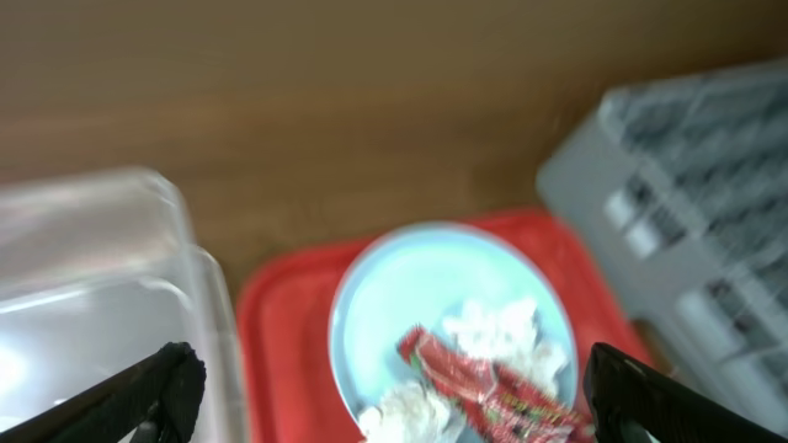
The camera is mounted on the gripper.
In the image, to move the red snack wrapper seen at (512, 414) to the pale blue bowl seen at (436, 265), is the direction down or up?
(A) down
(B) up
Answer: B
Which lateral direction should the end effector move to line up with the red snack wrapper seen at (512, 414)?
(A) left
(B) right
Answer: B
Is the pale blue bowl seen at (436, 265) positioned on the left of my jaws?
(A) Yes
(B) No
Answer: B
